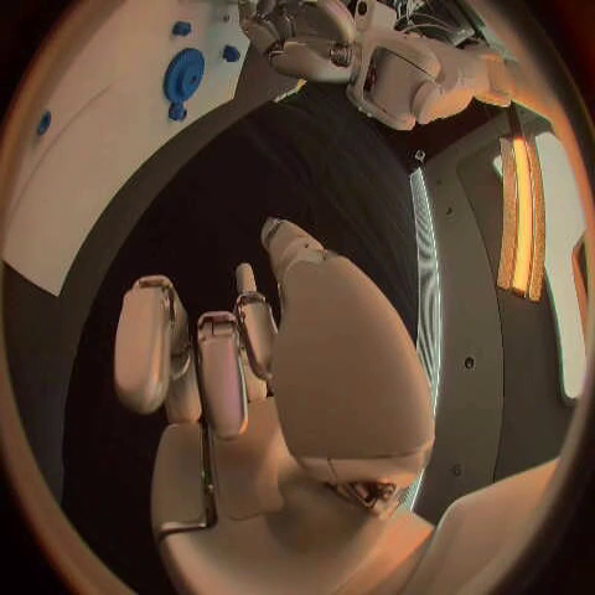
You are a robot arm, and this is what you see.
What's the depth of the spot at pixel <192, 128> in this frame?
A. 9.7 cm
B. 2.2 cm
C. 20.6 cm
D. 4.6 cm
C.
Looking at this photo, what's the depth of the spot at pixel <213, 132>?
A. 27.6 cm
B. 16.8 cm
A.
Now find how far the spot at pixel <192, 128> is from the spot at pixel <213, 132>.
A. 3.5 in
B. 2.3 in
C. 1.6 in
A.
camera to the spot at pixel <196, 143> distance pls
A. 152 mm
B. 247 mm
B.
